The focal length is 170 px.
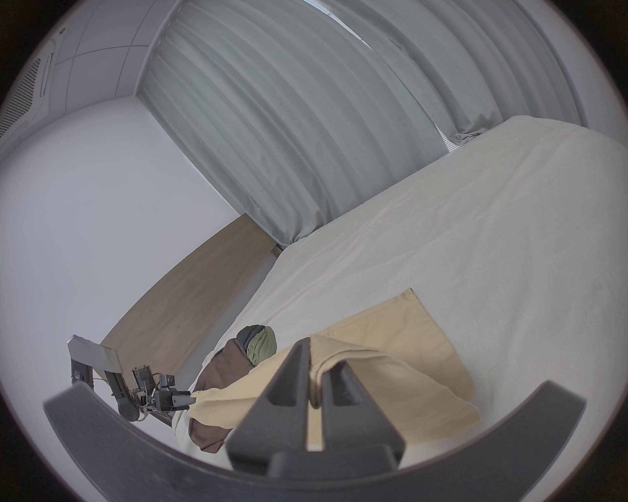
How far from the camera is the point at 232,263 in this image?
1.13 m

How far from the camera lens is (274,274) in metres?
1.08

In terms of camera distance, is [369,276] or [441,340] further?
[369,276]

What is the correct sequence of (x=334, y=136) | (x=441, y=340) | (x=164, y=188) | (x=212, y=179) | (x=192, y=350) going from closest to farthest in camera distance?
(x=441, y=340) < (x=192, y=350) < (x=334, y=136) < (x=164, y=188) < (x=212, y=179)

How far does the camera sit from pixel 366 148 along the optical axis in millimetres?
876

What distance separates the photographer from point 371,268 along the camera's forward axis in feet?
1.56

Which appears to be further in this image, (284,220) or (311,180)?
(284,220)

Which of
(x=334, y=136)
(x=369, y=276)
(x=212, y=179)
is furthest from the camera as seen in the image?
(x=212, y=179)

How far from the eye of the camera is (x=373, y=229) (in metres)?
0.65

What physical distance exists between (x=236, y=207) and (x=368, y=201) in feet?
3.52

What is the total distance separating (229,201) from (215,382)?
4.370 feet

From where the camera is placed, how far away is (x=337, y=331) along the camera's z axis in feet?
1.20

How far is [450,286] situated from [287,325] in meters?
0.48

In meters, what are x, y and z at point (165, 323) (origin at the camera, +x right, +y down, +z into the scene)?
(-0.789, 0.383, 0.687)

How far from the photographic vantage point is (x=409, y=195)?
66.9cm

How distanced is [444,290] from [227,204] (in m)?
1.57

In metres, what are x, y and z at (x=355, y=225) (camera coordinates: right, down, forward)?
(0.211, -0.133, 0.832)

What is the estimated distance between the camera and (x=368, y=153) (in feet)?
2.92

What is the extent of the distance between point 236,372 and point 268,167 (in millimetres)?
1191

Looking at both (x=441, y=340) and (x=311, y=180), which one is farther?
(x=311, y=180)

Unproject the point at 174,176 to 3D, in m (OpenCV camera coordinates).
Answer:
(-1.142, -0.614, 1.078)

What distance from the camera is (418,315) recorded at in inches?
10.15

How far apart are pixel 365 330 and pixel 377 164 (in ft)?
3.12
